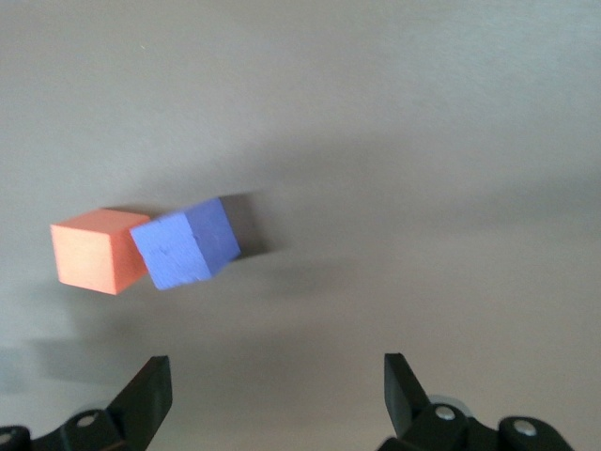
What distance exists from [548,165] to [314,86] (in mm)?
189

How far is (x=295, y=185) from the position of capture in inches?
12.64

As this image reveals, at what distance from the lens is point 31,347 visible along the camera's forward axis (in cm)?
47.6

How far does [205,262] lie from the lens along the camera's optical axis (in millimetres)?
296

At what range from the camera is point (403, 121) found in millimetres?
284

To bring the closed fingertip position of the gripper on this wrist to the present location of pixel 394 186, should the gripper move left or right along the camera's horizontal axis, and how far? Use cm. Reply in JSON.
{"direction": "right", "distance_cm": 8.7}

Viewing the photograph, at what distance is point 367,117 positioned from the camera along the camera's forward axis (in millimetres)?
289

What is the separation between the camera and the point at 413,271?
32.0 centimetres

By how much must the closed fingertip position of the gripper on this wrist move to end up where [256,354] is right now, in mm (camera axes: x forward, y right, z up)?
(226, -39, -77)

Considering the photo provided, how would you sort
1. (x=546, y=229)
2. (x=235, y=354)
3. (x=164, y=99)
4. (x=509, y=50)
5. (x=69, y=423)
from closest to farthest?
1. (x=69, y=423)
2. (x=509, y=50)
3. (x=546, y=229)
4. (x=164, y=99)
5. (x=235, y=354)

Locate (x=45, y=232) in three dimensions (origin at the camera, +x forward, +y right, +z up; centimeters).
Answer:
(40.8, -29.2, -0.6)

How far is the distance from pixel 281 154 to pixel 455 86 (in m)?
0.146

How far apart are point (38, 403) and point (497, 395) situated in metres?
0.589

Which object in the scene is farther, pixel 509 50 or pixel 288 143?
pixel 288 143

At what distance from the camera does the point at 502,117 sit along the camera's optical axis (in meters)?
0.267

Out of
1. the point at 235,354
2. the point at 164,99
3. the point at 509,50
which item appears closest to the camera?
the point at 509,50

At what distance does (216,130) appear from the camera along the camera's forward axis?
1.058ft

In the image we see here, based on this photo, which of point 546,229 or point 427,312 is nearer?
point 546,229

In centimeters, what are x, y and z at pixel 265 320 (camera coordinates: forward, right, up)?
(37.4, -3.9, -9.6)

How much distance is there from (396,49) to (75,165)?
32.7 centimetres

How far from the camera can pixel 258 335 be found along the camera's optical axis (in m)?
0.381

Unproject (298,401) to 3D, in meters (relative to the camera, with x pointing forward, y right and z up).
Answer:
(0.396, -0.005, -0.191)

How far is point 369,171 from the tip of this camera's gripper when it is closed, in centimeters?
18.6

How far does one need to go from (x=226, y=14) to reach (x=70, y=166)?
0.224 metres

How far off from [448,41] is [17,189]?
45.3 cm

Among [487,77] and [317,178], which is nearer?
[487,77]

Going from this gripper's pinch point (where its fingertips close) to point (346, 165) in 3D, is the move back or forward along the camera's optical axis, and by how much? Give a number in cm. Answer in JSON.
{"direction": "forward", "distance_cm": 14.1}
